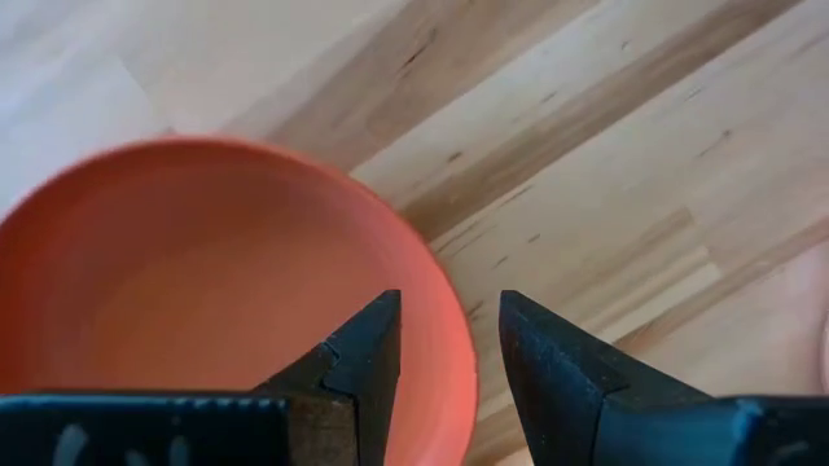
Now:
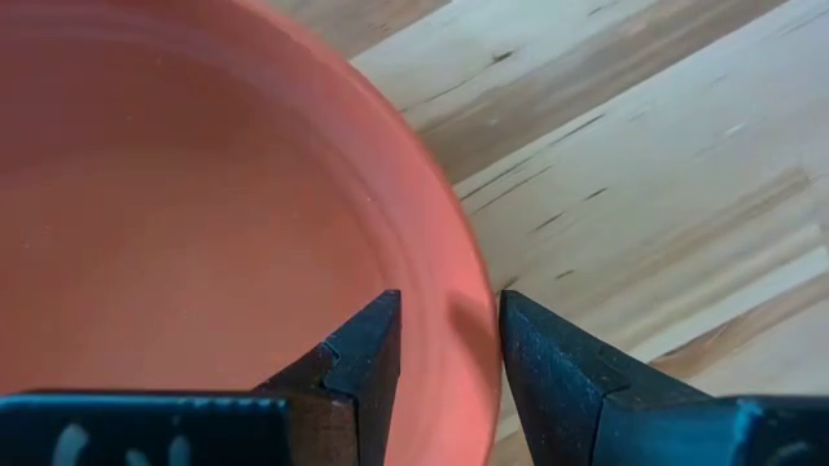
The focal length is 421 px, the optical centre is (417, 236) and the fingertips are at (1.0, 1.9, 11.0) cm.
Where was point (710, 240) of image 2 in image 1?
[624, 264]
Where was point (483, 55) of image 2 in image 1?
[442, 157]
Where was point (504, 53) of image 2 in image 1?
[455, 154]
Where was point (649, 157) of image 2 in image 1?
[568, 211]
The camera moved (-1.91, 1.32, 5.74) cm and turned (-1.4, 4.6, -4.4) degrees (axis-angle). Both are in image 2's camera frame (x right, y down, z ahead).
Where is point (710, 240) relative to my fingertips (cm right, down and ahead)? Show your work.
In image 1: (624, 264)
Lens distortion: small
With the camera's turn undone = (624, 264) rotated by (1.4, -4.6, 4.4) degrees = (581, 267)
Shift in x = 581 - 710 = -129 px
Pixels from centre = 581 - 417 = 164 px
Depth = (focal length * move right - pixels from centre * move ahead) / shift = (421 * (-1.91) - 164 * 5.74) / (-129) = (-804.11 - 941.36) / (-129) = -1745.47 / (-129) = 13.5 cm
Right of the camera = (x - centre x) * depth / focal length = (710 - 417) * 13.5 / 421 = 9.4 cm
Down from the camera = (y - centre y) * depth / focal length = (240 - 236) * 13.5 / 421 = 0.1 cm
From the fingertips = (right, down, depth) - fingertips = (9.4, 0.1, 13.5) - (1.0, 1.9, 11.0) = (8.4, -1.8, 2.5) cm
Would closing now pinch that exact spot? no
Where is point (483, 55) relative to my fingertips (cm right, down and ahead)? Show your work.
In image 1: (442, 157)
Lens distortion: small
With the camera's turn undone = (442, 157) rotated by (1.4, -4.6, 4.4) degrees = (415, 147)
Shift in y = 147 - 55 = 92 px
Pixels from centre = 147 - 236 = -89 px
Depth = (focal length * move down - pixels from centre * move ahead) / shift = (421 * 1.32 - (-89) * 5.74) / 92 = (555.72 - (-510.86)) / 92 = 1066.58 / 92 = 11.6 cm
Right of the camera = (x - centre x) * depth / focal length = (483 - 417) * 11.6 / 421 = 1.8 cm
Down from the camera = (y - centre y) * depth / focal length = (55 - 236) * 11.6 / 421 = -5.0 cm
From the fingertips = (right, down, depth) - fingertips = (1.8, -5.0, 11.6) - (1.0, 1.9, 11.0) = (0.8, -6.9, 0.6) cm
Would closing now pinch that exact spot? no
